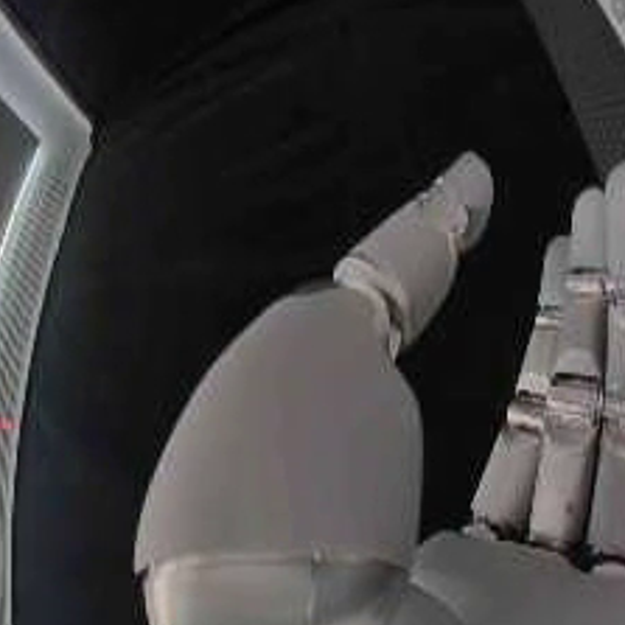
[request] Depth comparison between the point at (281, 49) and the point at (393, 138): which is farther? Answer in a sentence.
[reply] Seen from the camera, of the point at (281, 49) and the point at (393, 138) the further one is the point at (281, 49).
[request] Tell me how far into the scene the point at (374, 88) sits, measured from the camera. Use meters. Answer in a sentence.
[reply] The camera sees the point at (374, 88) at a depth of 1.41 metres.
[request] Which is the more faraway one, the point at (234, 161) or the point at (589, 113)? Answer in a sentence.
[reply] Comparing the point at (234, 161) with the point at (589, 113), the object at greater depth is the point at (234, 161).
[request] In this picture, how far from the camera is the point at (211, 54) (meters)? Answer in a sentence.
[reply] Judging by eye, the point at (211, 54) is 1.74 metres from the camera.
